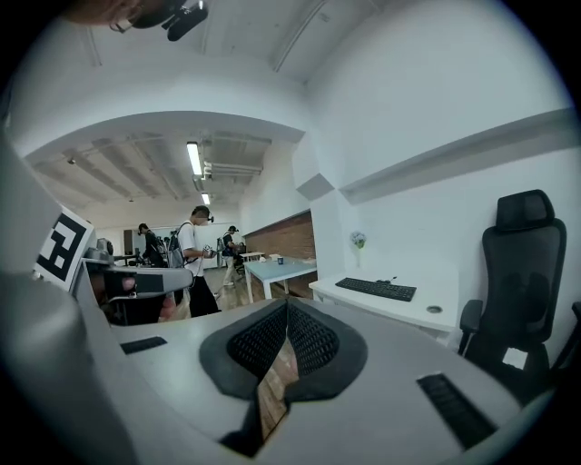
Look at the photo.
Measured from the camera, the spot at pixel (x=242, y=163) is 314.0cm away.
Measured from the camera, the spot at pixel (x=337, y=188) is 114.7cm away.
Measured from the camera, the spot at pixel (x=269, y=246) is 317.4cm away.
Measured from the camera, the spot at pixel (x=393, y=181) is 85.3cm away.
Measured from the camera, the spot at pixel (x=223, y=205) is 519.8cm away.
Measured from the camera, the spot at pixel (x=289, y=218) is 214.8cm away.
